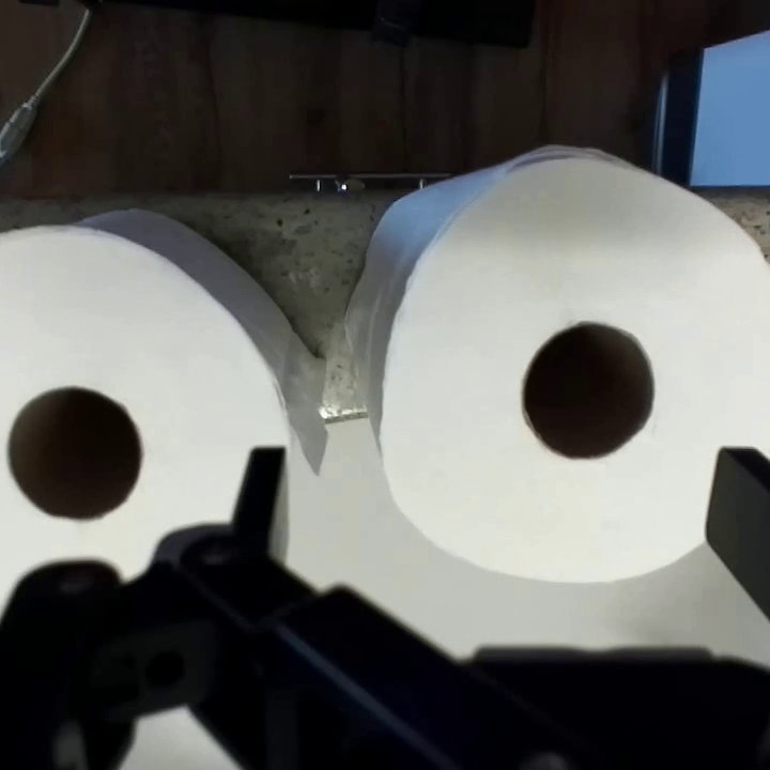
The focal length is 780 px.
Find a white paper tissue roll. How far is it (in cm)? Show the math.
Pixel: (568, 313)
Edge pixels: (524, 156), (635, 574)
Apparent span = √((635 - 524)² + (574 - 156)²) = 432 px
Physical span ≈ 13.9 cm
Depth = focal length × physical span / apparent span = 780 × 13.9 / 432 = 25.1 cm
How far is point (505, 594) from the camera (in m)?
0.407
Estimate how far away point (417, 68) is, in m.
1.141
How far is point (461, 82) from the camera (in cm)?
114.9
